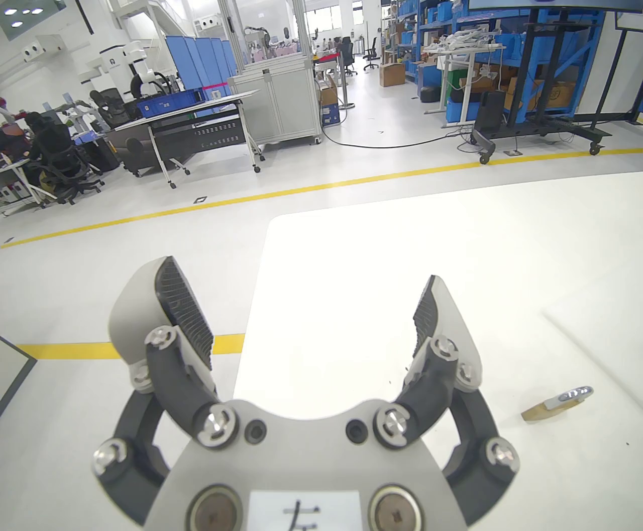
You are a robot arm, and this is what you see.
distance pixel [444, 152] and pixel [496, 395]
(Unit: feet) Roughly is fine.
=> approx 9 ft
If I drew a straight line from pixel [245, 46] to the padlock located at [555, 404], how long would it be, in feet? Roughly is fine.
=> My estimate is 12 ft.
depth check: pixel [539, 131] vs the padlock located at [555, 404], which is farther
=> It would be pixel [539, 131].
Can you see whether pixel [245, 46] or pixel [223, 322] is farther from the camera?
=> Pixel [245, 46] sits farther back.
what is distance between pixel [539, 131] and pixel [368, 36]
(Unit: feet) Roughly is fine.
=> Roughly 21 ft.
the depth at pixel [444, 152], in feet? Roughly is fine.
=> The depth is 8 ft.
